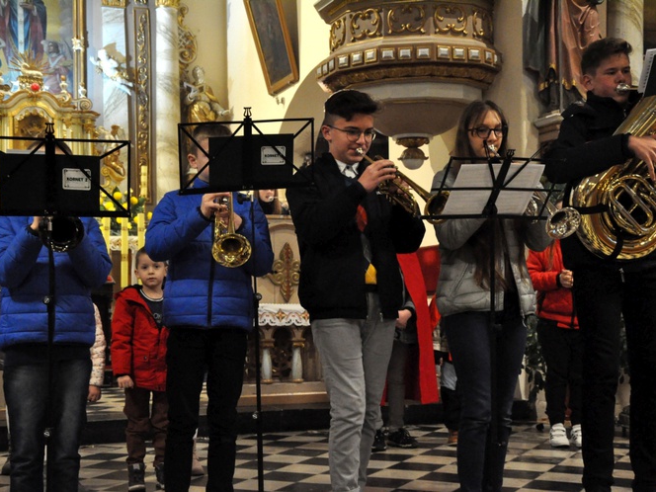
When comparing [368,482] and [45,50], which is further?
[45,50]

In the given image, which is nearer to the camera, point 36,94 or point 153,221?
point 153,221

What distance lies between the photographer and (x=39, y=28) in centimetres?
1421

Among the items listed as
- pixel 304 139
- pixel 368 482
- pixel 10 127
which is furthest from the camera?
pixel 10 127

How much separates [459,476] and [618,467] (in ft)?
6.10

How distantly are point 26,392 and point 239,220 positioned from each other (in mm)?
1121

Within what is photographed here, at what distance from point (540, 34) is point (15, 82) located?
28.9ft

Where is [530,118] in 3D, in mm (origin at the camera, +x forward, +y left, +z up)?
(7964, -1671, 1058)

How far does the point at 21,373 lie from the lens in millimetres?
3825

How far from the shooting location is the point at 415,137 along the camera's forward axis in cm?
831

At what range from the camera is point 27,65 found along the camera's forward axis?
45.8 feet

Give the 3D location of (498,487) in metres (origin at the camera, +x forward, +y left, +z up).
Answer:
(4.02, -0.71, -1.01)

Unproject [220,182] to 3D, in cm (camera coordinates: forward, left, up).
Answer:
(377, 42, 25)

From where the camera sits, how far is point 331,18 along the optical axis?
8.37 m

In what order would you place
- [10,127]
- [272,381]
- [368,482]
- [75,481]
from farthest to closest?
[10,127] > [272,381] > [368,482] > [75,481]

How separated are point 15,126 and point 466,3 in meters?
7.93

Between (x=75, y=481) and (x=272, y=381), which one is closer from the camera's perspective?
(x=75, y=481)

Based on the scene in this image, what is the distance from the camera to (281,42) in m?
12.3

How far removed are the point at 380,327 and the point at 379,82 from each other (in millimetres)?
4212

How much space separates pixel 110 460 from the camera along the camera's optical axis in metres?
6.14

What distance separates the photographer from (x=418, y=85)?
7750mm

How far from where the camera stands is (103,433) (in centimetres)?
690

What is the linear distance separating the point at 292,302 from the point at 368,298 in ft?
13.4
